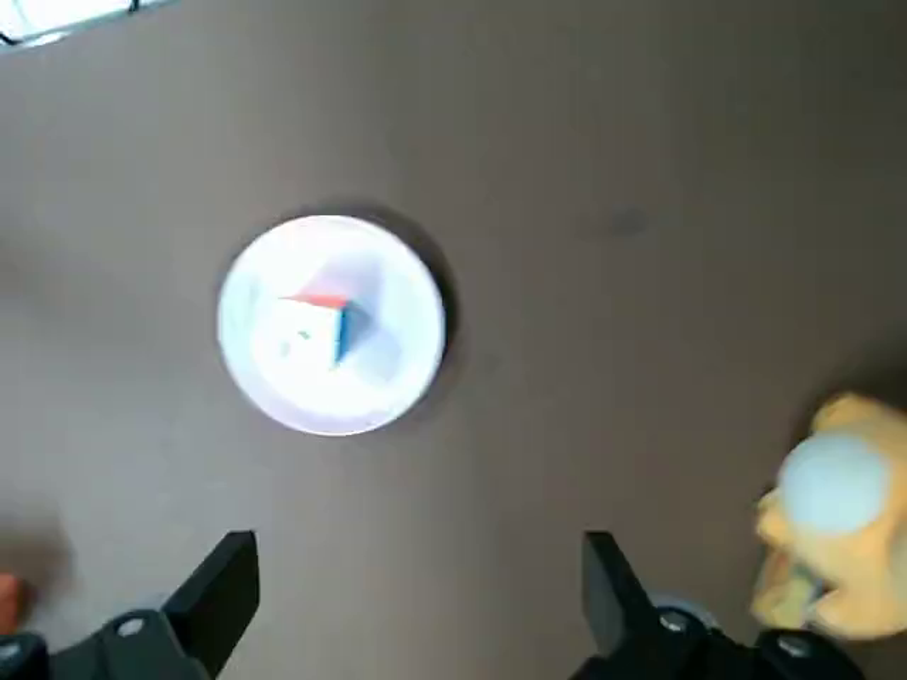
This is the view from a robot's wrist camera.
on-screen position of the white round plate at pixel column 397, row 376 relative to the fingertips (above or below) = above
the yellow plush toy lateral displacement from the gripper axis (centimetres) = 28.0 to the right
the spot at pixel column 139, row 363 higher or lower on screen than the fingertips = higher
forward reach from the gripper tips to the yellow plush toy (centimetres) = 22.3
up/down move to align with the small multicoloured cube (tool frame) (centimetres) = 3.4 up
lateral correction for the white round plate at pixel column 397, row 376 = left
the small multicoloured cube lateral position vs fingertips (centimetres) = 9.7 to the left
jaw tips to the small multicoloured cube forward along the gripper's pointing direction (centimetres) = 27.4
